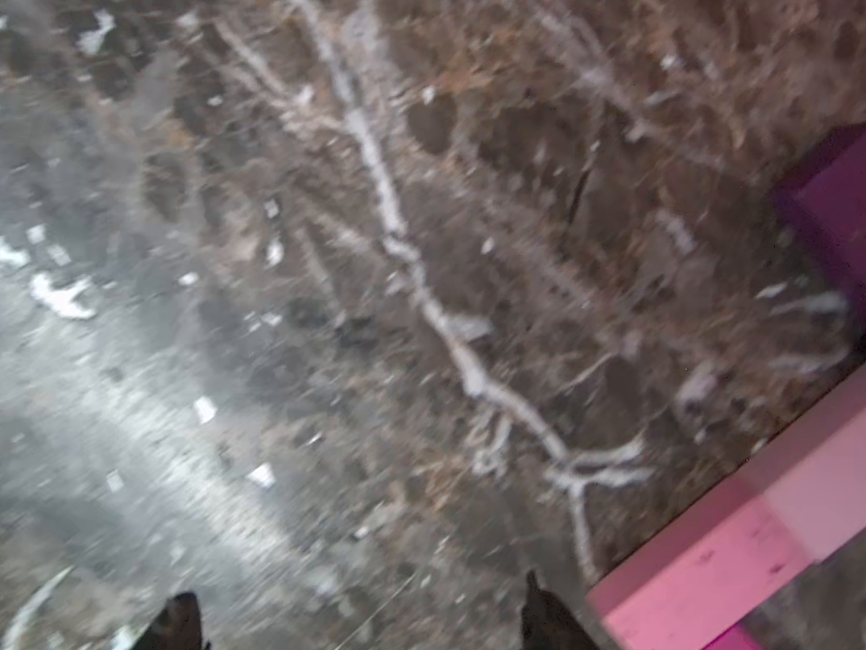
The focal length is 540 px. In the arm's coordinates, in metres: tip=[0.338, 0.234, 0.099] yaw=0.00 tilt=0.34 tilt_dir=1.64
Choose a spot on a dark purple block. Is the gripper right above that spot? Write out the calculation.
Dark purple block: at (860, 204)
Where the gripper would land: (367, 434)
Gap right in the picture ≈ 0.138 m
Gap up in the picture ≈ 0.071 m
Picture right, in the arm's axes = (cos(yaw), sin(yaw)) = (cos(0.00), sin(0.00)) = (1.000, 0.000)
Picture up, in the arm's axes = (-sin(yaw), cos(yaw)) = (0.000, 1.000)
Move = gap right * picture right + gap up * picture up = 0.138 * (1.000, 0.000) + 0.071 * (0.000, 1.000) = (0.138, 0.071) m
New position = tip + move = (0.338, 0.234) + (0.138, 0.071) = (0.476, 0.305) m
Length of the move = sqrt(0.138^2 + 0.071^2) = 0.155 m
Lined up (within 0.02 m)? 0.155 >= 0.02, so no
